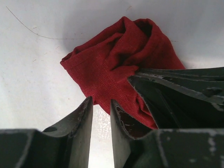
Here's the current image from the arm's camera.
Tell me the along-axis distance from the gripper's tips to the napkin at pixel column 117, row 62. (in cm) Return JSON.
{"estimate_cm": 2.5}
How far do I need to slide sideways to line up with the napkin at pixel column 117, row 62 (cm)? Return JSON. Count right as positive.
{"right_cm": 1.6}
